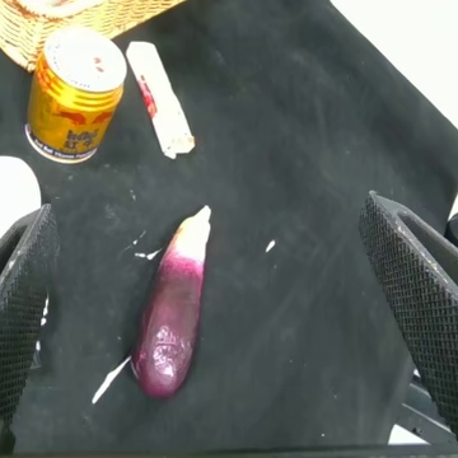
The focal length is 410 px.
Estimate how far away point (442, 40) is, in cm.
66.1
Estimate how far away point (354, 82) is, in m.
0.608
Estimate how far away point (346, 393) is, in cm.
36.7
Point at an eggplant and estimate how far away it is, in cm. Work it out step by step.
Location: (171, 318)
Endpoints: (150, 293), (199, 306)
Apparent size = √((199 - 150)² + (306 - 293)²) = 51 px
Actual size ≈ 3.7 cm
Distance from the camera = focal length × actual size / apparent size = 410 × 3.7 / 51 = 29.7 cm
